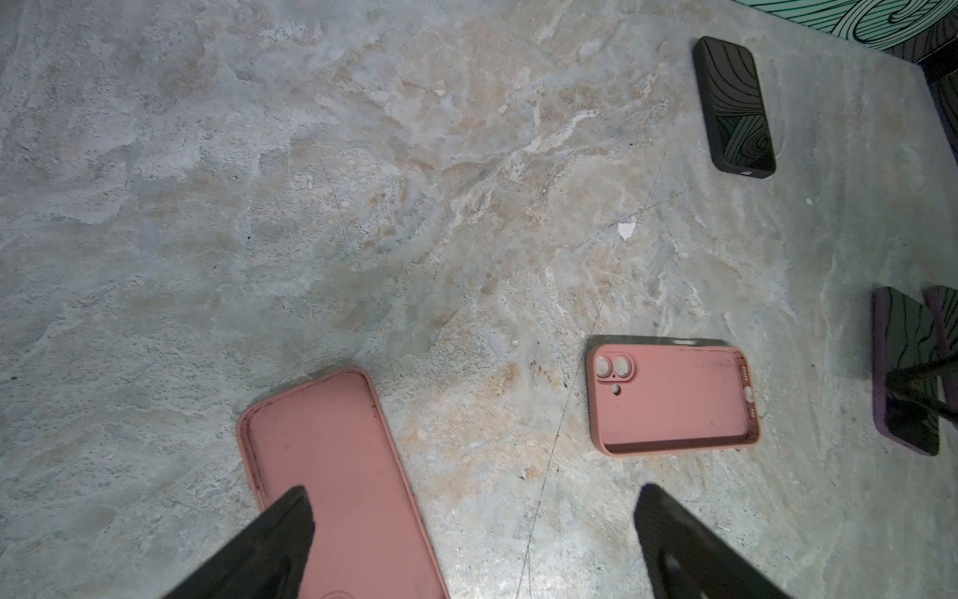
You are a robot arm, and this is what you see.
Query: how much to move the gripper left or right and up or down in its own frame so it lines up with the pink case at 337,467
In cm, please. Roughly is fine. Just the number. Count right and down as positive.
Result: -8, 8
